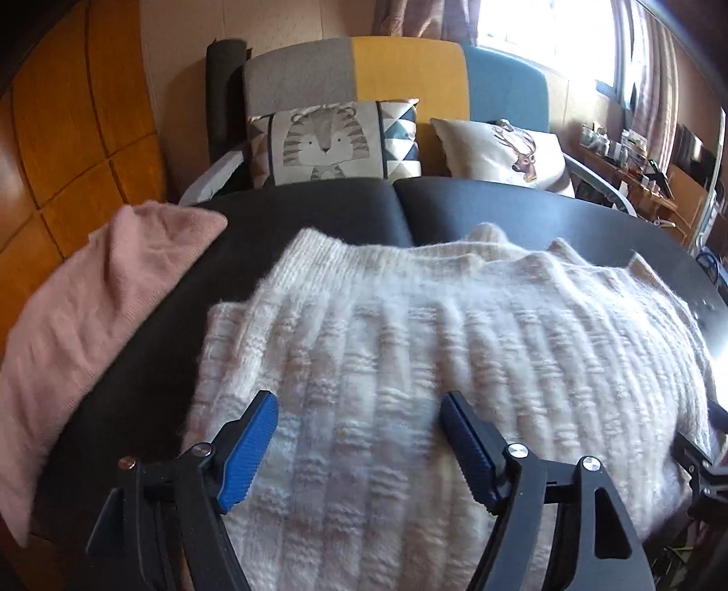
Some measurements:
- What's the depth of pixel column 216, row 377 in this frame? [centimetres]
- 14.3cm
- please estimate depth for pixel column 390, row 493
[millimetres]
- 96mm
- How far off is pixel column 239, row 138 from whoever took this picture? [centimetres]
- 78.0cm
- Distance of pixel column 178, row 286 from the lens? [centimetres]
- 25.9cm
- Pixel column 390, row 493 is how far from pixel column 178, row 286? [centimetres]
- 28.6cm
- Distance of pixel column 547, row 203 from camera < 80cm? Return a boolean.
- True
